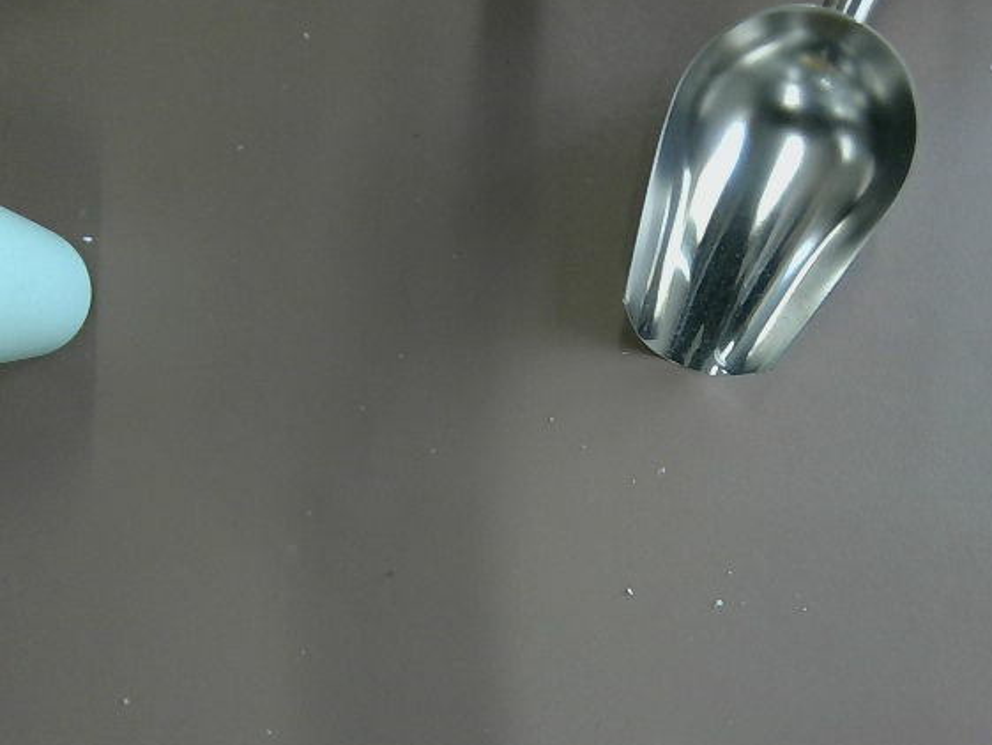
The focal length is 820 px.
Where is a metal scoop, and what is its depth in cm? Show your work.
Location: (787, 140)
Opposite edges: (666, 125), (892, 201)
Apparent size = sqrt((892 - 666)^2 + (201 - 125)^2) = 238 px
Real size ≈ 9.5 cm
Distance = focal length * real size / apparent size = 820 * 9.5 / 238 = 32.7 cm
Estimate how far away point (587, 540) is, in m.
0.362
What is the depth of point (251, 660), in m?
0.363
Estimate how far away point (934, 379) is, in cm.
36.1
